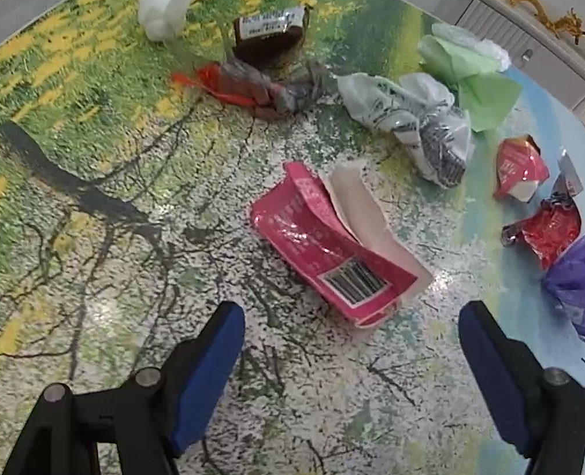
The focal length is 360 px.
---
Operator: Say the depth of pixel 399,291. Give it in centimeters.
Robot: Approx. 13.7 cm.
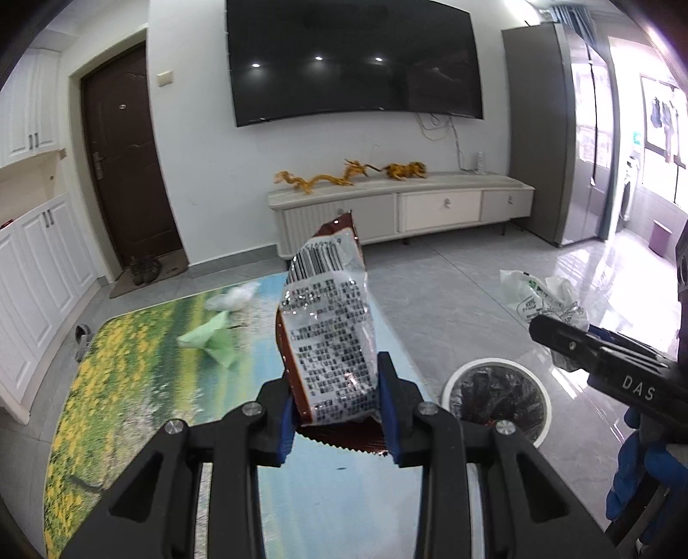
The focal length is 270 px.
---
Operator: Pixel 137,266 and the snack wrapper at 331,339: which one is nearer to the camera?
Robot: The snack wrapper at 331,339.
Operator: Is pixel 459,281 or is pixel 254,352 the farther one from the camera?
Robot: Pixel 459,281.
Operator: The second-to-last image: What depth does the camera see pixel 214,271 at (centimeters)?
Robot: Approx. 14.5 cm.
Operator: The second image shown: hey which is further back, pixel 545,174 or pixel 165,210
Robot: Pixel 165,210.
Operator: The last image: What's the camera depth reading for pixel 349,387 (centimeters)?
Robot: Approx. 9.3 cm.
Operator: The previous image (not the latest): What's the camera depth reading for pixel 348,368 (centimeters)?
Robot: Approx. 13.9 cm.
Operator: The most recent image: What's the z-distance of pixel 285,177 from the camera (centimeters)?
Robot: Approx. 121.5 cm.
